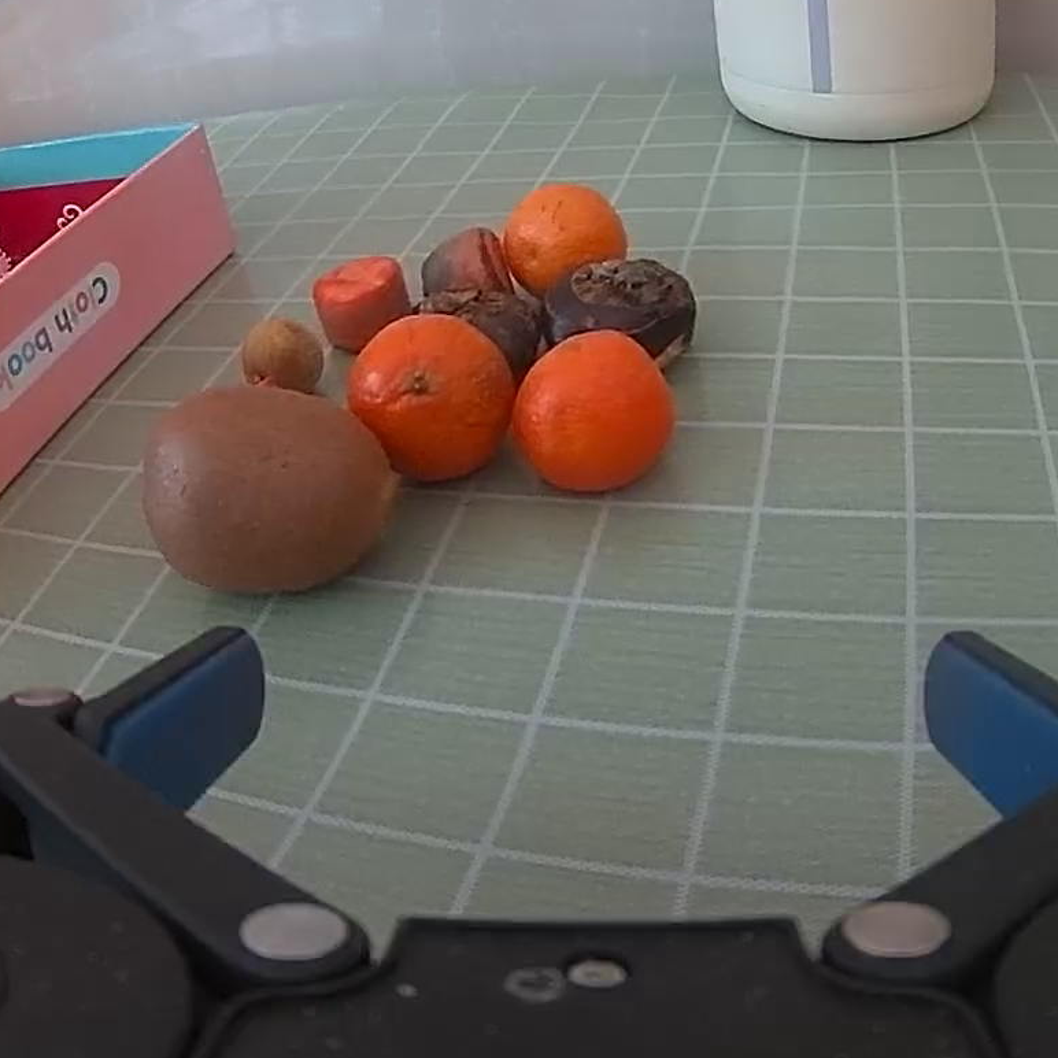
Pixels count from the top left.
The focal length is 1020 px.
With zero at the image's left edge, would a horizontal ruler reading at the kiwi exceed one at the oranges?
Answer: no
Would light from a torch held at the kiwi have to travel right or left across the picture to reach the oranges?
Answer: right
